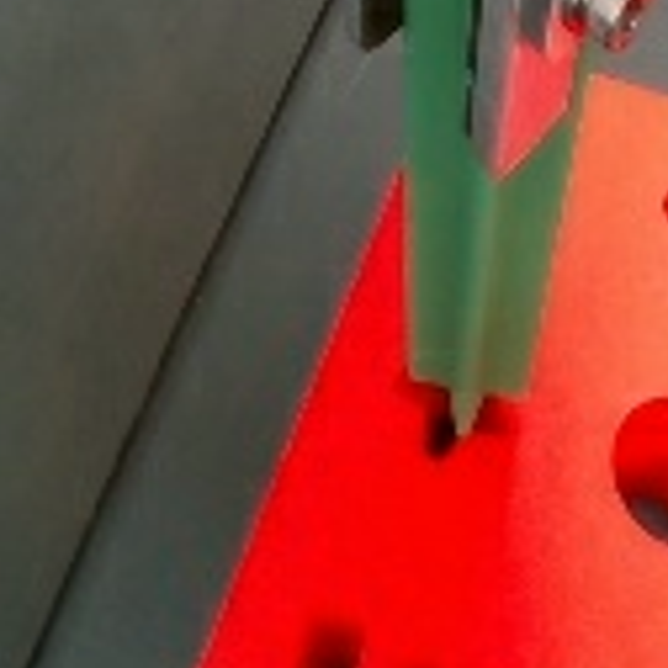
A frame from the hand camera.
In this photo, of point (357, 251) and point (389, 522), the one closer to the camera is point (389, 522).
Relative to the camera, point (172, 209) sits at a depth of 33.3 centimetres.
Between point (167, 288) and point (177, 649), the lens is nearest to point (177, 649).
